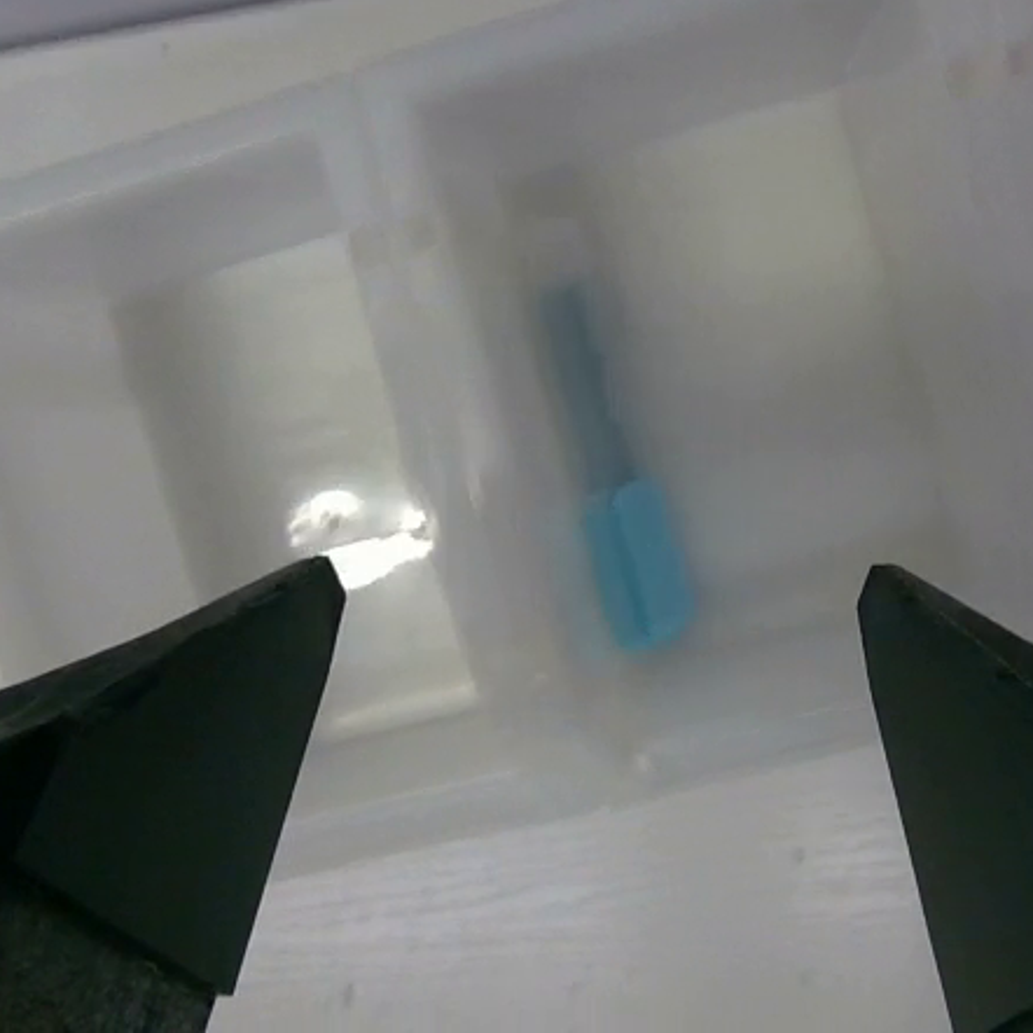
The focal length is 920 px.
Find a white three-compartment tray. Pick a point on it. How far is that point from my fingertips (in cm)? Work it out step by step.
Where the fingertips would meet: at (594, 583), depth ≈ 14.9 cm
White three-compartment tray: at (898, 295), depth ≈ 23.1 cm
Forward = object depth − fingertip depth = 23.1 − 14.9 = 8.2 cm
Right of the fingertips ≈ 7.3 cm
Down from the fingertips ≈ -6.2 cm
Total distance = √(forward² + right² + down²) = √(8.2² + 7.3² + (-6.2)²) = 12.6 cm
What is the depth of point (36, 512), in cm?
23.4
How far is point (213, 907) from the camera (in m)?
0.11
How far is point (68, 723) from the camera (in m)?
0.08
